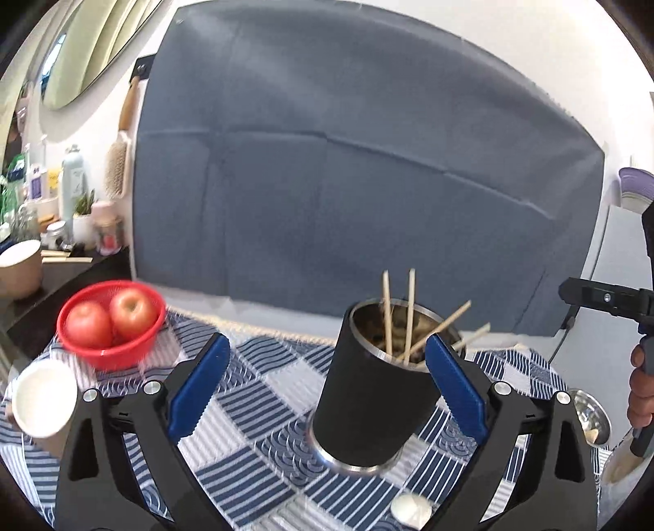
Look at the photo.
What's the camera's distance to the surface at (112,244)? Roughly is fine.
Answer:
37 centimetres
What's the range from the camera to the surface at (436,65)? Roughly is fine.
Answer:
31 centimetres
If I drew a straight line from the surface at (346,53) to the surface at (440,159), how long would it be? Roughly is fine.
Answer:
24 centimetres
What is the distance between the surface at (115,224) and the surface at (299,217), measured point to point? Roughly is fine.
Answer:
38 centimetres
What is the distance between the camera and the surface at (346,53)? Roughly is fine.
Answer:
30 centimetres
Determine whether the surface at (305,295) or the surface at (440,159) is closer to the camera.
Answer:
The surface at (440,159)
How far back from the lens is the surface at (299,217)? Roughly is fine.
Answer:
40 centimetres
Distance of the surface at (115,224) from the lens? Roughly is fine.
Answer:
37 centimetres
